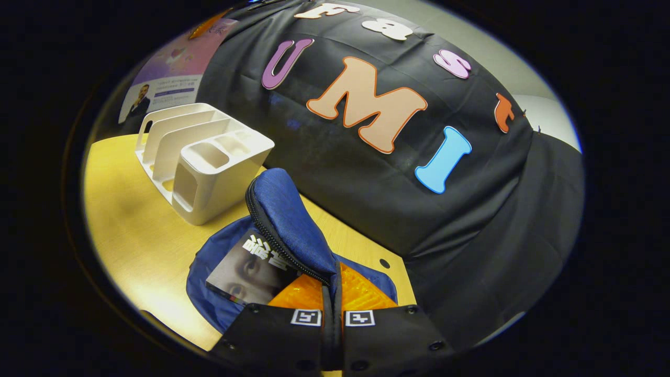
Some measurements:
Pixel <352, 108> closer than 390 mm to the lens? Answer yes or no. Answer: no
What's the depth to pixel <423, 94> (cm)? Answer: 44.3 cm
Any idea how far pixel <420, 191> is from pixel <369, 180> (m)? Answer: 0.213 m
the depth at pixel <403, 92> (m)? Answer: 0.451 m
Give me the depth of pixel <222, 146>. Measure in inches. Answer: 11.5 in
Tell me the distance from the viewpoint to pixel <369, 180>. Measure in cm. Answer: 61.9 cm
